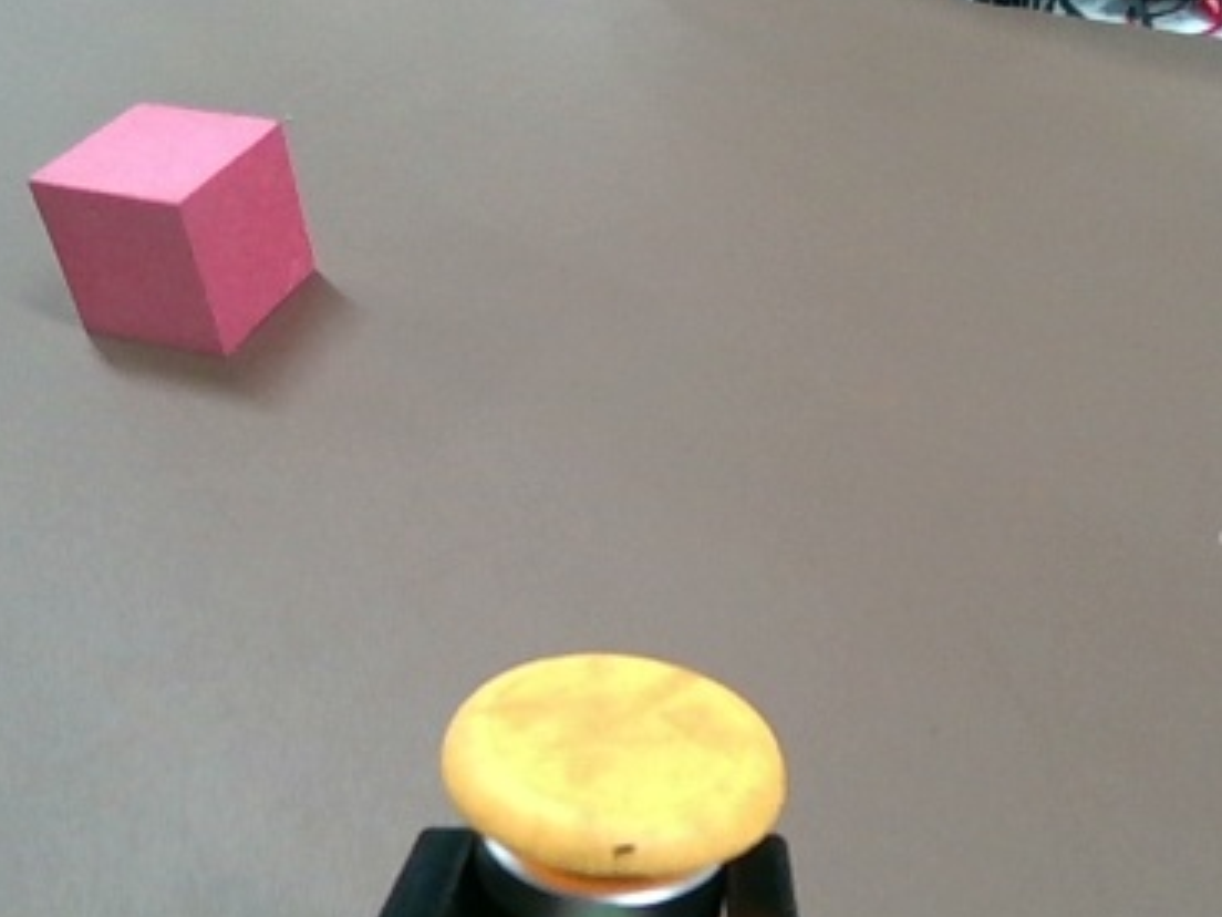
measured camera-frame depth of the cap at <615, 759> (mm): 143
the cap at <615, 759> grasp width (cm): 4
